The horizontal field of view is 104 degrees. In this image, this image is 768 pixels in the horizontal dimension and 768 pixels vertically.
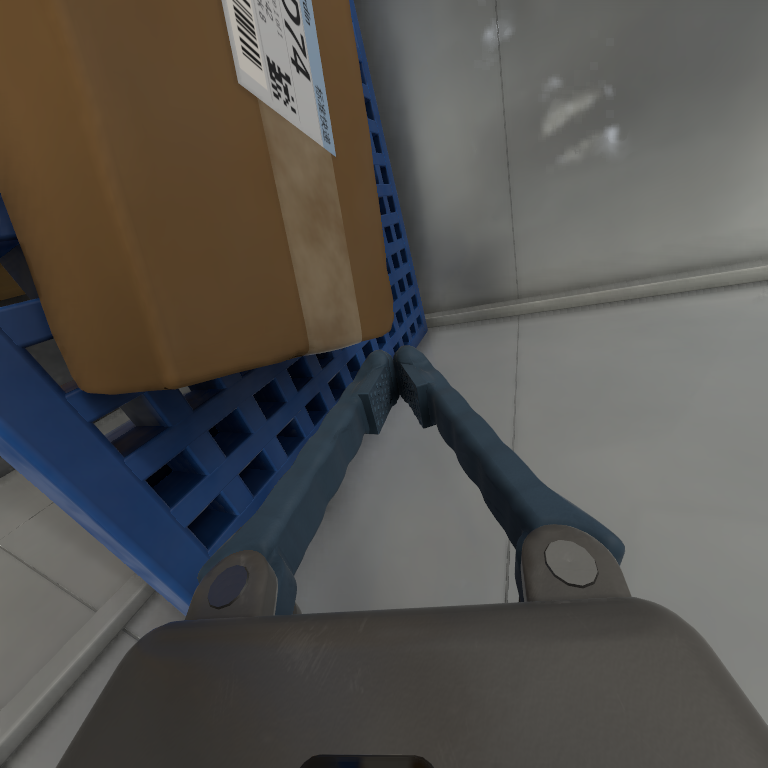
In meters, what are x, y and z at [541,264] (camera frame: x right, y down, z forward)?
(0.254, -0.192, 0.479)

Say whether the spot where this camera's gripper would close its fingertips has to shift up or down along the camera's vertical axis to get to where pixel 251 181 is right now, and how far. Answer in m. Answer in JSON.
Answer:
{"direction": "up", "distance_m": 0.079}

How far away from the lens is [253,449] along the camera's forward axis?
20.9cm

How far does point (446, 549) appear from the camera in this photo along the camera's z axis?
0.205 metres

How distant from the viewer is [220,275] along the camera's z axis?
11.2 centimetres

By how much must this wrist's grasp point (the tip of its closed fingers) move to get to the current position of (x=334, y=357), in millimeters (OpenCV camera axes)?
(-57, -19, 124)

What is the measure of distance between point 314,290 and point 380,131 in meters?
0.404

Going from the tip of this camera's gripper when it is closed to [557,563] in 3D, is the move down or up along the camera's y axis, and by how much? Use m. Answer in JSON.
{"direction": "down", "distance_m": 0.044}

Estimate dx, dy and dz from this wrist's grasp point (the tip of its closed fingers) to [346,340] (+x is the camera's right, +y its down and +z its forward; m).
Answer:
(-0.031, -0.019, 0.008)

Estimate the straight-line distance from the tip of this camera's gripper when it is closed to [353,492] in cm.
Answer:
14.9

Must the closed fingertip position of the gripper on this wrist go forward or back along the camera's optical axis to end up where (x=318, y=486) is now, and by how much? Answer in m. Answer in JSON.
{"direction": "back", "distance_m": 0.070}

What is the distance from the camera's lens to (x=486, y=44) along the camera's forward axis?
37.2cm

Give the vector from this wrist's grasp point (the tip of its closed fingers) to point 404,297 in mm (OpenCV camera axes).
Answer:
(25, -129, 294)

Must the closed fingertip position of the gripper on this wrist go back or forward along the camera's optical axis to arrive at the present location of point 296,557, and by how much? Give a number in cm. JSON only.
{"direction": "back", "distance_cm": 8.3}

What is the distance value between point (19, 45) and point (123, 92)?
0.028 meters

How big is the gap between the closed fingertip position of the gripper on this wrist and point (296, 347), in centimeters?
6.0

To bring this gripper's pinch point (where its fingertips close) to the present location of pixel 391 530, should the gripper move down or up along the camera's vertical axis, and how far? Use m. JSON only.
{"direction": "down", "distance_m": 0.121}

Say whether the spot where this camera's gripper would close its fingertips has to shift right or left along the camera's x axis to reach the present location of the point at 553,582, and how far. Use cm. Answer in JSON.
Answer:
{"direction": "right", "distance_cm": 2.6}

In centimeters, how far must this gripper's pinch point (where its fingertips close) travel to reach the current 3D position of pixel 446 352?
30.7

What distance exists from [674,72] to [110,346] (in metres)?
0.585
